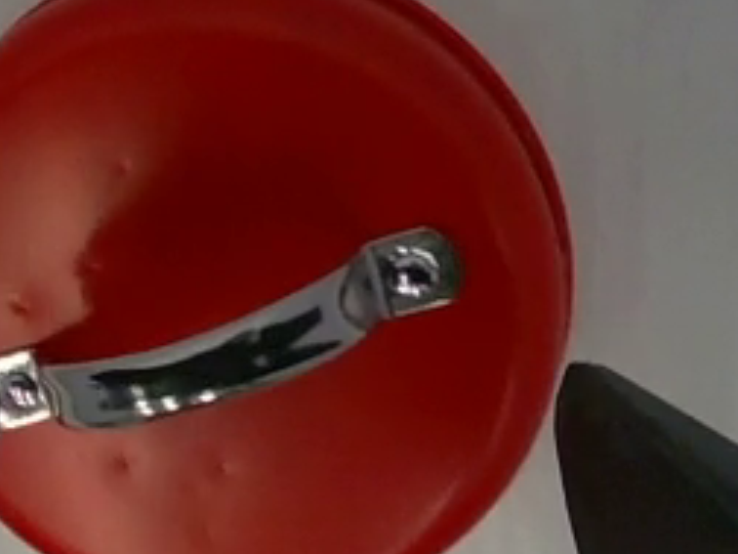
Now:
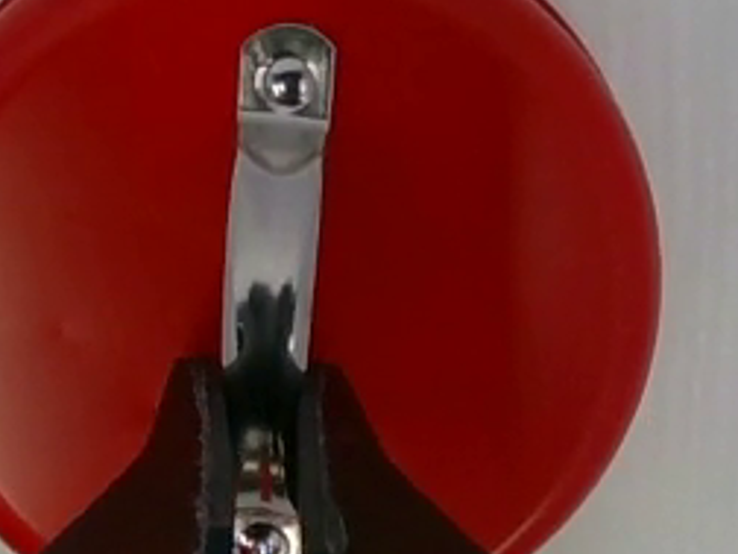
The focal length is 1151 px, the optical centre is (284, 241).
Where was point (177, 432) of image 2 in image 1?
on the gripper
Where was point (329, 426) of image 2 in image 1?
on the gripper
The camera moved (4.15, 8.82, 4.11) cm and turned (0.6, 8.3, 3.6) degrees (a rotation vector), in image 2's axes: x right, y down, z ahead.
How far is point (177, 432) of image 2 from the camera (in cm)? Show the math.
In image 1: it moves with the camera, so can't triangulate
Depth by eye ≈ 11.5 cm
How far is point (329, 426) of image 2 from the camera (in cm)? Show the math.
In image 1: it moves with the camera, so can't triangulate
Depth by eye ≈ 11.7 cm
